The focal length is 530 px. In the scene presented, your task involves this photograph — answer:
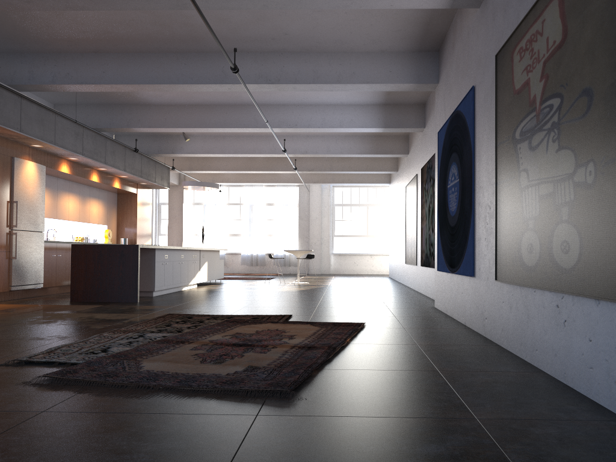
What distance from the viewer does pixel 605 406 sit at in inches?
113

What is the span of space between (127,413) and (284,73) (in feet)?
21.7

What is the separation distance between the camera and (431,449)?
2.24 m

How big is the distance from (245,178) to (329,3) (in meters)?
14.6

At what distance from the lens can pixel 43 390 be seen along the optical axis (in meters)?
3.16

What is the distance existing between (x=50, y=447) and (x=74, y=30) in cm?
702

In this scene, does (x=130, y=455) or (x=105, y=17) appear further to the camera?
(x=105, y=17)

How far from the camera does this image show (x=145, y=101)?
11.0m

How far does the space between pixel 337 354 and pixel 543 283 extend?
1.68 metres

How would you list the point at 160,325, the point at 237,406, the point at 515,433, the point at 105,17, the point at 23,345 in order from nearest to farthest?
the point at 515,433 → the point at 237,406 → the point at 23,345 → the point at 160,325 → the point at 105,17

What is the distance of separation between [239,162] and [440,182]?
1031 centimetres

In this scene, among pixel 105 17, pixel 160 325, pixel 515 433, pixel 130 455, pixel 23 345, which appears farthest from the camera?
pixel 105 17

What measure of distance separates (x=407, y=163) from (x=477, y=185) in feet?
28.5

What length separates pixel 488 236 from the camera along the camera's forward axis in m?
5.26

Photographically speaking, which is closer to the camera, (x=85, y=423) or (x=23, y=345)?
(x=85, y=423)

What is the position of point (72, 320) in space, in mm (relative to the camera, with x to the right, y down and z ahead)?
(-3121, 939, 6441)

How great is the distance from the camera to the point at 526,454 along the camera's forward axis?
2189 millimetres

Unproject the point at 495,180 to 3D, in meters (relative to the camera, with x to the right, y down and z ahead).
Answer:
(1.54, -0.58, 4.96)

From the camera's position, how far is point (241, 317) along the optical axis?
262 inches

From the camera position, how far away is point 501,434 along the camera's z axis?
2429mm

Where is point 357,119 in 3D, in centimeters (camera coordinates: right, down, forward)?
(56, -258, 1115)

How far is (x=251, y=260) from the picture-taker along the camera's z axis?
2246cm

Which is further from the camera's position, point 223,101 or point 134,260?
point 223,101
